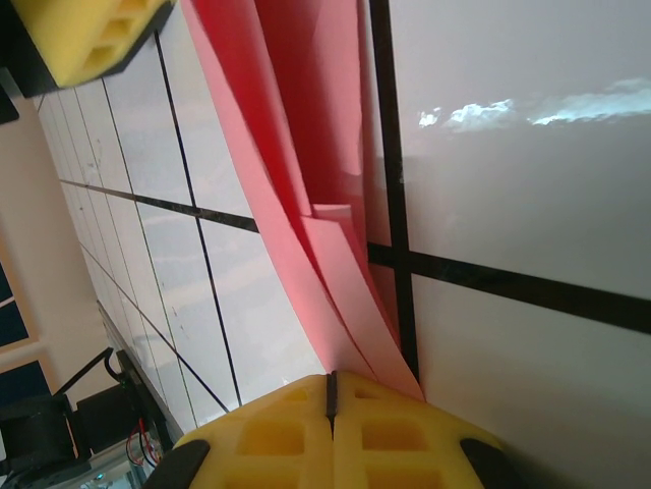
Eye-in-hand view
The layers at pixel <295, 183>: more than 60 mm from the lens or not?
yes

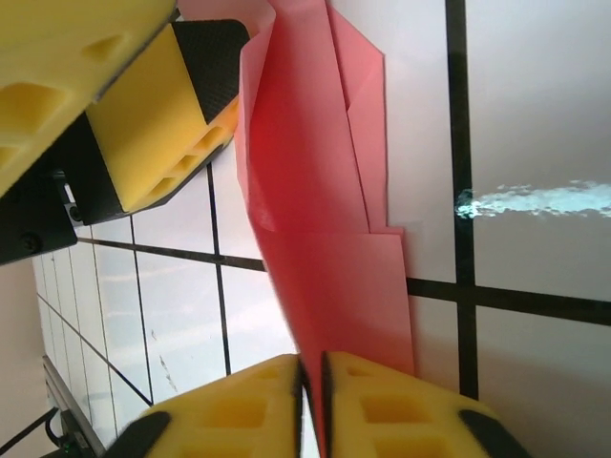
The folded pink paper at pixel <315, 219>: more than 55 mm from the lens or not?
yes

